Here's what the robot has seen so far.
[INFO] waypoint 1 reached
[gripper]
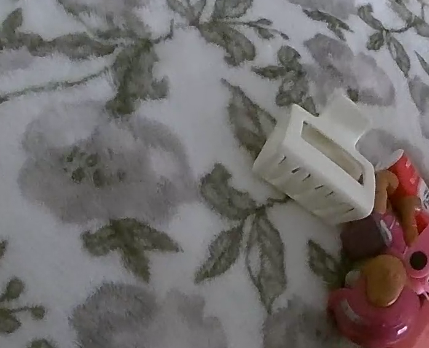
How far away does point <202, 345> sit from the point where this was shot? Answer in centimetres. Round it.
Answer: 14 cm
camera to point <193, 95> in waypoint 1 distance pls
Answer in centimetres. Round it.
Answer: 18 cm
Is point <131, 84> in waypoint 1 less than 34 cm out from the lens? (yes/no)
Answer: Yes
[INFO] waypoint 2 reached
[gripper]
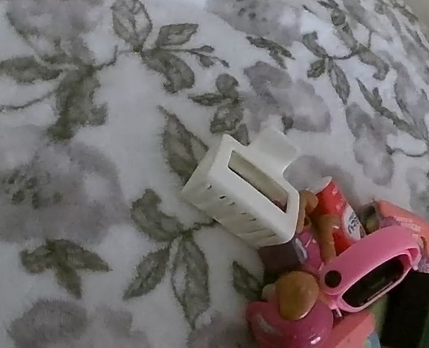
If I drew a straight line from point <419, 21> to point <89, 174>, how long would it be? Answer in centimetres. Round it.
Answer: 48 cm
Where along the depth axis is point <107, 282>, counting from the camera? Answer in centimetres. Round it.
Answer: 16 cm
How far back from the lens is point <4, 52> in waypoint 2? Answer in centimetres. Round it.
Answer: 17 cm
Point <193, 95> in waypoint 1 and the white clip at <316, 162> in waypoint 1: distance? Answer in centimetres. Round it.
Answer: 7 cm
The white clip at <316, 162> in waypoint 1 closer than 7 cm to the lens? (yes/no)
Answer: No
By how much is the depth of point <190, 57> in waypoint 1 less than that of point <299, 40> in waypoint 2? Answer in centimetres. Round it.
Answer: 9 cm
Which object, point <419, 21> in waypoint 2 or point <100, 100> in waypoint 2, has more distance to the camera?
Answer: Point <419, 21> in waypoint 2
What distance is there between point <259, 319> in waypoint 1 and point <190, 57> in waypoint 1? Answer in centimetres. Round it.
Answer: 13 cm
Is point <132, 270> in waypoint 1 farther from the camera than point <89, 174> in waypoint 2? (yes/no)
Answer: No
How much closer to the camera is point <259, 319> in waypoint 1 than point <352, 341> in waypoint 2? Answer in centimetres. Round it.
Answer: 3 cm
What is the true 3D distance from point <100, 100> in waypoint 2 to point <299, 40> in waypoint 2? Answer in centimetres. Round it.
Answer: 17 cm
